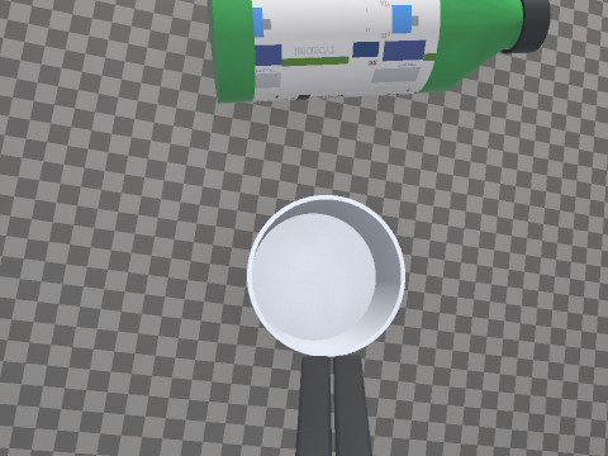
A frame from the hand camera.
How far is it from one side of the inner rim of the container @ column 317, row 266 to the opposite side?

roughly 2.5 inches

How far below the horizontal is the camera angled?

roughly 79°

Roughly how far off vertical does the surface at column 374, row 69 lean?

roughly 31°

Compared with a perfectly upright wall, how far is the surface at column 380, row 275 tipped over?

roughly 6°

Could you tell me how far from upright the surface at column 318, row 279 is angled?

roughly 90°

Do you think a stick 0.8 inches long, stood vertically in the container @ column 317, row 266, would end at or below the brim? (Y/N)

Y

